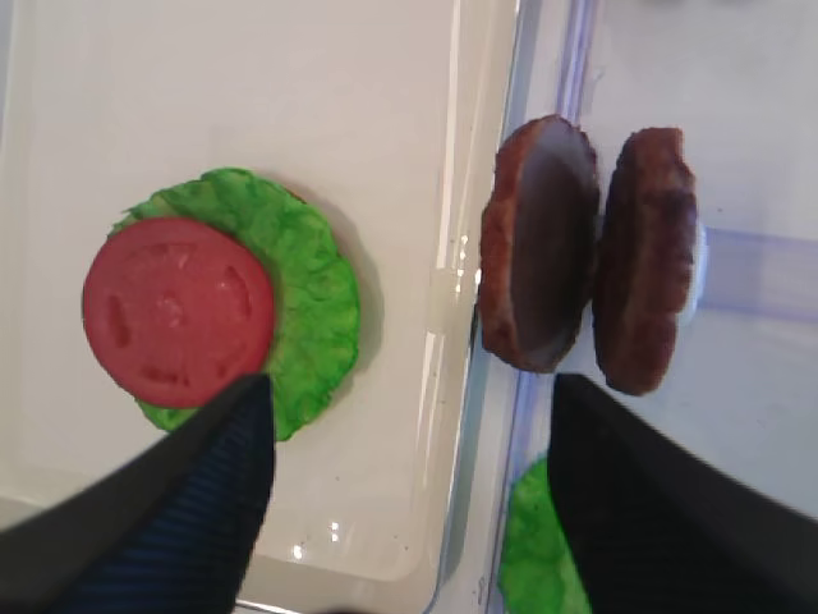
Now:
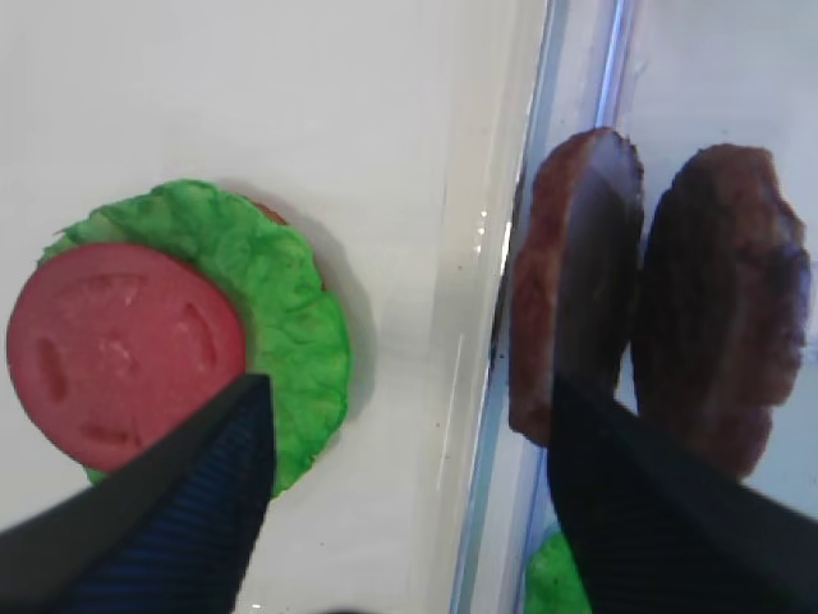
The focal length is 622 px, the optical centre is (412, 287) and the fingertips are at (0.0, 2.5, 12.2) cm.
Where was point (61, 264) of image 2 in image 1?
[127, 235]
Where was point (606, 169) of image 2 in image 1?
[556, 146]
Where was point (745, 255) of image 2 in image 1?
[648, 198]
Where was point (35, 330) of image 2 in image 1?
[105, 289]
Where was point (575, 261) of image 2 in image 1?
[529, 212]
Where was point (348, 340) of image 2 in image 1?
[358, 298]
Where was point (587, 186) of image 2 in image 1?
[537, 155]
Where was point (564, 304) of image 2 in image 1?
[519, 244]
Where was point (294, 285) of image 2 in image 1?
[315, 251]
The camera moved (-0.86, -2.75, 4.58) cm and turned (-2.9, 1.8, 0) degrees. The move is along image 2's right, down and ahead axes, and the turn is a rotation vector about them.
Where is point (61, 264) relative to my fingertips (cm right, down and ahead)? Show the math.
In image 1: (127, 235)
Lens distortion: small
Corrected for the turn = (127, 235) rotated by (2.9, -1.8, 0) degrees = (101, 202)
Parallax in y = 202 − 264 = -62 px
Pixels from centre = 202 − 287 = -85 px
Depth = (focal length × move down − pixels from centre × move ahead) / parallax = (622 × (-2.75) − (-85) × 4.58) / (-62) = (-1710.5 − (-389.3)) / (-62) = -1321.2 / (-62) = 21.3 cm
Right of the camera = (x − centre x) × depth / focal length = (61 − 412) × 21.3 / 622 = -12.0 cm
Down from the camera = (y − centre y) × depth / focal length = (264 − 287) × 21.3 / 622 = -0.8 cm
From the fingertips = (right, down, depth) − fingertips = (-12.0, -0.8, 21.3) − (0.0, 2.5, 12.2) = (-12.0, -3.3, 9.1) cm
Between the fingers? no
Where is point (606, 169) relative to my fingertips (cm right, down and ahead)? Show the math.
In image 1: (556, 146)
Lens distortion: small
Corrected for the turn = (556, 146) rotated by (2.9, -1.8, 0) degrees = (537, 114)
Parallax in x = 537 − 606 = -69 px
Pixels from centre = 537 − 412 = 125 px
Depth = (focal length × move right − pixels from centre × move ahead) / parallax = (622 × (-0.86) − 125 × 4.58) / (-69) = (-534.92 − 572.5) / (-69) = -1107.42 / (-69) = 16.0 cm
Right of the camera = (x − centre x) × depth / focal length = (606 − 412) × 16.0 / 622 = 5.0 cm
Down from the camera = (y − centre y) × depth / focal length = (169 − 287) × 16.0 / 622 = -3.0 cm
From the fingertips = (right, down, depth) − fingertips = (5.0, -3.0, 16.0) − (0.0, 2.5, 12.2) = (5.0, -5.5, 3.8) cm
Between the fingers? no
